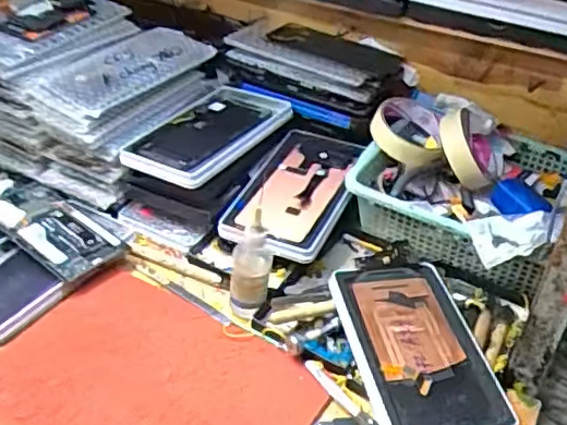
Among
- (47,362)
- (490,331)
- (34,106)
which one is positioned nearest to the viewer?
(47,362)

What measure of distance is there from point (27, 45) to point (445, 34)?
0.41m

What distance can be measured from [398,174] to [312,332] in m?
0.20

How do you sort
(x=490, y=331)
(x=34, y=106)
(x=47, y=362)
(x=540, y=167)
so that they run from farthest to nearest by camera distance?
(x=540, y=167) > (x=34, y=106) > (x=490, y=331) > (x=47, y=362)

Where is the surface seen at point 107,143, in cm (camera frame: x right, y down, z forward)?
(-17.0, -6.7, 64.0)

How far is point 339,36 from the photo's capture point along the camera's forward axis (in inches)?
30.02

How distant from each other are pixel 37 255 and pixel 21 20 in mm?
236

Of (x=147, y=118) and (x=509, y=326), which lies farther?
(x=147, y=118)

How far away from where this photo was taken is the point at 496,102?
2.392ft

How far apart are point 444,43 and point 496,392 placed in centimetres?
35.2

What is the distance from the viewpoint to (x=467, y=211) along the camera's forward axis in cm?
66.1

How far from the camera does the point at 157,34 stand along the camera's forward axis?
71.0 centimetres

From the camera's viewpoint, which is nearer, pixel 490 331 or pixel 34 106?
pixel 490 331

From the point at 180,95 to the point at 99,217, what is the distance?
152 mm

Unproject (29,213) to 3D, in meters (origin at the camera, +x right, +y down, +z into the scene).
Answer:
(-0.249, 0.001, 0.649)

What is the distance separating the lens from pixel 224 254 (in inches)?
25.86

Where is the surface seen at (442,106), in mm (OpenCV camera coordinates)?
(176, -118, 745)

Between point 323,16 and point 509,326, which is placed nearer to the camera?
point 509,326

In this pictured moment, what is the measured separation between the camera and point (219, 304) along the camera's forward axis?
602mm

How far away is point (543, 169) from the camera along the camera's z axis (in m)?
0.72

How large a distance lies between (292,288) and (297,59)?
0.25 meters

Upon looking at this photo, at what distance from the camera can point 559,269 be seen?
49.1cm

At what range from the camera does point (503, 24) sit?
0.61 m
